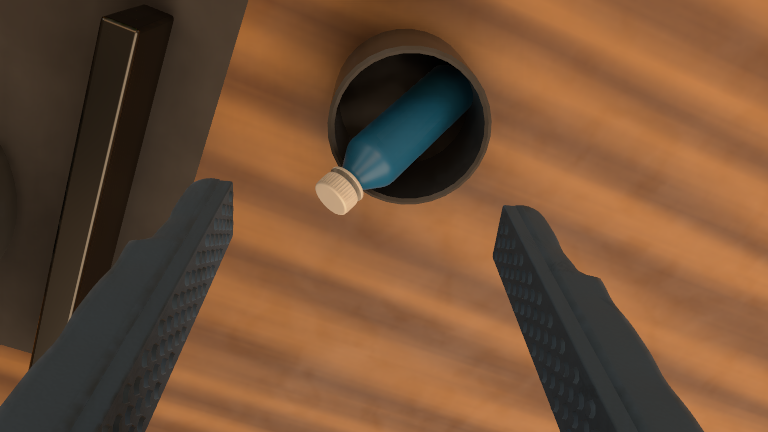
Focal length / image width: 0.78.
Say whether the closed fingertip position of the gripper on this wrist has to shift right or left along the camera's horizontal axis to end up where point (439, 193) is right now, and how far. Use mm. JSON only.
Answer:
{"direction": "right", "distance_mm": 30}

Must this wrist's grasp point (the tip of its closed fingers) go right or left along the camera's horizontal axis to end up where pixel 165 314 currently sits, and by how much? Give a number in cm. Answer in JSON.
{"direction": "left", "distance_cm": 3.5}

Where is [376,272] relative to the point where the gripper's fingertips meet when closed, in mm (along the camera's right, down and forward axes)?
(0, 32, 183)

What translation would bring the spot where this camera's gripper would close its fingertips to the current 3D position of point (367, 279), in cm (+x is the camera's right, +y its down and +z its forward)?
(-0.5, 3.6, 18.5)

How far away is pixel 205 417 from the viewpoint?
15.55 inches

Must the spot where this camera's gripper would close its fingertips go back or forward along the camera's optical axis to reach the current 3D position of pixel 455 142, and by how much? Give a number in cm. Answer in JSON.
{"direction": "forward", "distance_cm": 14.2}

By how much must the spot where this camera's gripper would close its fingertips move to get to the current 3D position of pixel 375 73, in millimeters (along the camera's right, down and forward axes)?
(0, -72, 132)

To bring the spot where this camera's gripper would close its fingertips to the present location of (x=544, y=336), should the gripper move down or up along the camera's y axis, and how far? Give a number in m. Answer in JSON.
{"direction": "down", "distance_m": 0.024}

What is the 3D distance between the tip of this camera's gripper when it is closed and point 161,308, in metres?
0.072

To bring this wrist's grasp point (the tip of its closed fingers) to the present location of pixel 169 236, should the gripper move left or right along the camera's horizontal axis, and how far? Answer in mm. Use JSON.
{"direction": "left", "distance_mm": 41}

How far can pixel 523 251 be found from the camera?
0.144 m

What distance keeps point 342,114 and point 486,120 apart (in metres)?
0.081

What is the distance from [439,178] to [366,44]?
0.072 meters

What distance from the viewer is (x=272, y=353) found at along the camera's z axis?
1.228 feet

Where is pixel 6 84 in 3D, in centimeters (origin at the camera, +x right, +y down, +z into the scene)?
(-18.9, -6.6, 30.1)

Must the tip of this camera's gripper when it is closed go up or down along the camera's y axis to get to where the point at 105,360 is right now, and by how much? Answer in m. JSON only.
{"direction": "down", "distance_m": 0.021}

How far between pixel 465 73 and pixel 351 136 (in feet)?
0.266

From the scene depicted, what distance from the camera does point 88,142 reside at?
263 mm

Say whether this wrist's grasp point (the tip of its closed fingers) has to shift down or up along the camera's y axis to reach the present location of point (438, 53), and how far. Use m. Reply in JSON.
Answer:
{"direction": "up", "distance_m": 0.068}

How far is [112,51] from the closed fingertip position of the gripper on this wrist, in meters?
0.150
